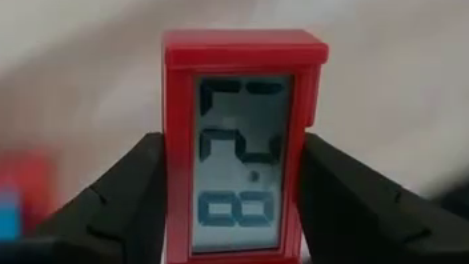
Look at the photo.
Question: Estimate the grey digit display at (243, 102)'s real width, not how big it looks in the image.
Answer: 0.8 inches

